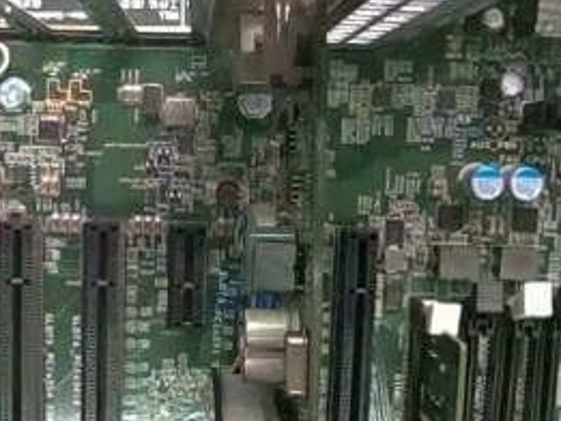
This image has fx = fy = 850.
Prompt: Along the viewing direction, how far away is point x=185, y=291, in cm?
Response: The camera is 20.3 centimetres from point x=185, y=291.

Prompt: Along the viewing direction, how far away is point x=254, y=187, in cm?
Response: The camera is 20.8 centimetres from point x=254, y=187.

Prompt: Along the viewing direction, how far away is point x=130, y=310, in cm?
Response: The camera is 20.7 centimetres from point x=130, y=310.

